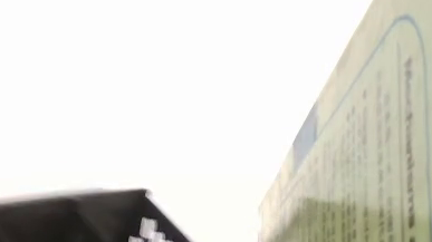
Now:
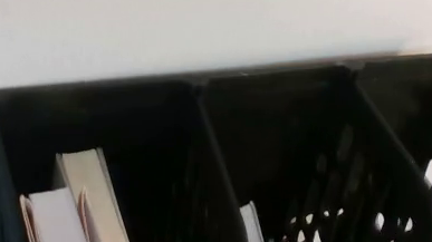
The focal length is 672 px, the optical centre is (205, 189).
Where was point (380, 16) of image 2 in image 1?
[85, 172]
